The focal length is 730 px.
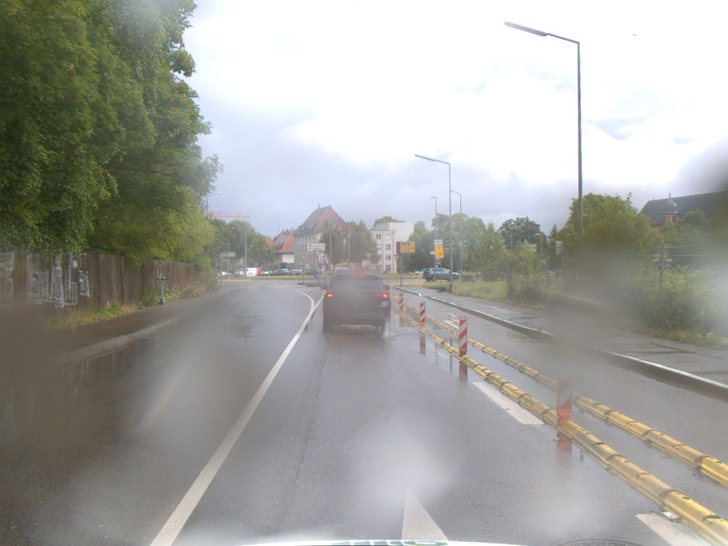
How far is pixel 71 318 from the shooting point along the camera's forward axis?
20.9 metres

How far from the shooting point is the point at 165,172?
25.4 meters

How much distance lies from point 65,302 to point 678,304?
15958 mm

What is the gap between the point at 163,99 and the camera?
821 inches

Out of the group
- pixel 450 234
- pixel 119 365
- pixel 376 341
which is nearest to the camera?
pixel 376 341

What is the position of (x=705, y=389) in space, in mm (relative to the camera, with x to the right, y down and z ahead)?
(4877, 1584, 10609)

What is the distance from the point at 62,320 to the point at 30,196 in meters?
7.63

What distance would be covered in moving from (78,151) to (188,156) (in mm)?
9131

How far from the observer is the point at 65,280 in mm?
20420

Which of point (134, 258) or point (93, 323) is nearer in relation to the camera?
point (93, 323)

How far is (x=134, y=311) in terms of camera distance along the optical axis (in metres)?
29.0

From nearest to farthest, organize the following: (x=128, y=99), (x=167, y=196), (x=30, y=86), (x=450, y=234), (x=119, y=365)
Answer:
1. (x=30, y=86)
2. (x=128, y=99)
3. (x=167, y=196)
4. (x=119, y=365)
5. (x=450, y=234)

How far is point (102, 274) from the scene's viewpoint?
81.4 feet

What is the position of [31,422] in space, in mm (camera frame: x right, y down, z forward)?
(-8142, 3499, 17864)

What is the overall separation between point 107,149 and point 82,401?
11.1 metres

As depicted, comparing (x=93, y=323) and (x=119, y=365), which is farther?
(x=119, y=365)

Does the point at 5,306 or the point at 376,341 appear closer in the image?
the point at 5,306

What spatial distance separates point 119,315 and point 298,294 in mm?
9491

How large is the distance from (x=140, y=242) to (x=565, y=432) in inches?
977

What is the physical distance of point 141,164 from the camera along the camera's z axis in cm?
2197

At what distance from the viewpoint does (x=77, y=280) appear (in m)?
21.5

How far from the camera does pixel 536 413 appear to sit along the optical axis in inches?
316

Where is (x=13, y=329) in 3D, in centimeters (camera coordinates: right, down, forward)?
(-793, 121, 1649)
